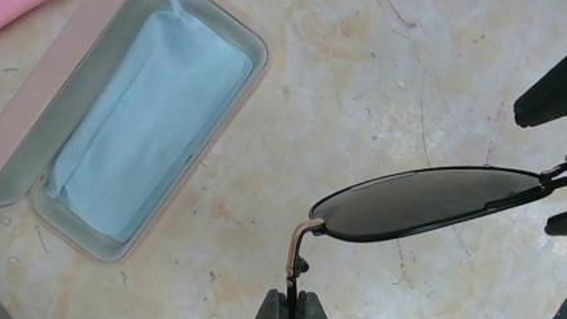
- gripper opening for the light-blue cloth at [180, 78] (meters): 0.061
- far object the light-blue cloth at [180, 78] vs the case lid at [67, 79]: light-blue cloth
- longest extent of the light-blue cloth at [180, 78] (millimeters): 135
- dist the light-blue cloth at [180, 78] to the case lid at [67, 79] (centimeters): 8.4
